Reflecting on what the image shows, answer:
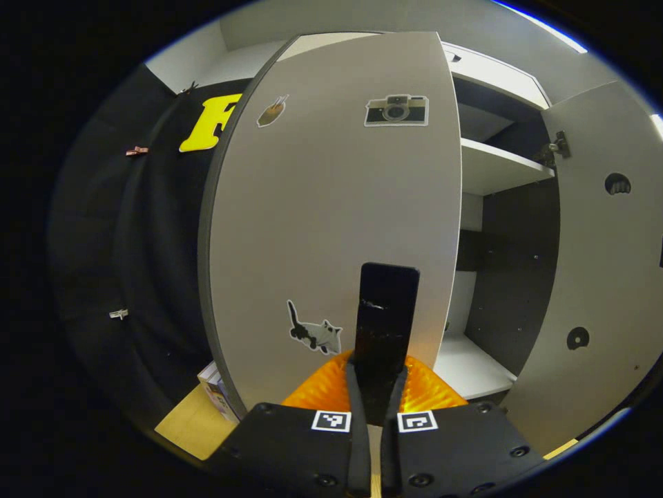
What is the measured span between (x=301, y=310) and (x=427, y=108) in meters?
0.25

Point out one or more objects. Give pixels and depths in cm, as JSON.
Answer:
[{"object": "small box", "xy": [217, 391], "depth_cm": 35.5}]

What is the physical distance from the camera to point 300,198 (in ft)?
0.66

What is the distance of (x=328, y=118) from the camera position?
0.637 ft

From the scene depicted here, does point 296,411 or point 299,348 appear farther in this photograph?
point 299,348

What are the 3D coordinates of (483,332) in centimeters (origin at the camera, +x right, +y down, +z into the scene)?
(36.3, 23.8, 41.3)

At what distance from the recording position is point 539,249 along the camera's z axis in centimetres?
25.9

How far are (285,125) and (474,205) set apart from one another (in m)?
0.50

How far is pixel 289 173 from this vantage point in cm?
20.7

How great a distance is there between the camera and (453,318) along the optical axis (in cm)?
51.1

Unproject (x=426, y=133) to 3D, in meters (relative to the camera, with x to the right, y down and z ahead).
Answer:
(0.077, -0.117, 0.155)

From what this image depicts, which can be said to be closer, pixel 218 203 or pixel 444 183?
pixel 444 183

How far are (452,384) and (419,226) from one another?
355 millimetres

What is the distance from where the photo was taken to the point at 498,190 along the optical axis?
380mm

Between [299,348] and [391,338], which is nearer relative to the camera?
[391,338]

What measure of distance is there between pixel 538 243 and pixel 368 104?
1.228ft

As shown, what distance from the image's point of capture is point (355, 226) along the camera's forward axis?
0.18 m

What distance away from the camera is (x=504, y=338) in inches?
12.73
